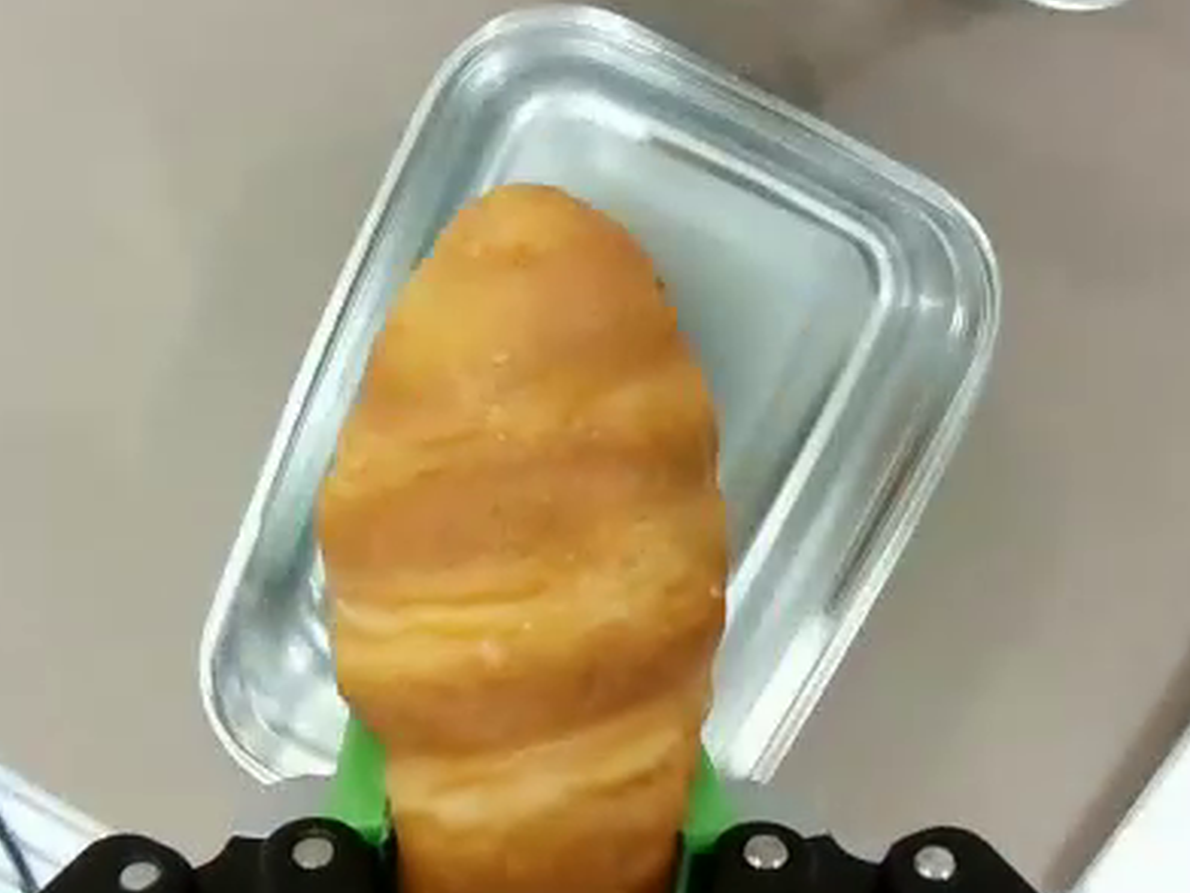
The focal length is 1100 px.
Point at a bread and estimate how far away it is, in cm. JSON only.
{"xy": [520, 520], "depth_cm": 10.3}
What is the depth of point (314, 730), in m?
0.26
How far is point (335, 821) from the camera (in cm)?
10.4
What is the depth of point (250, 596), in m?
0.25
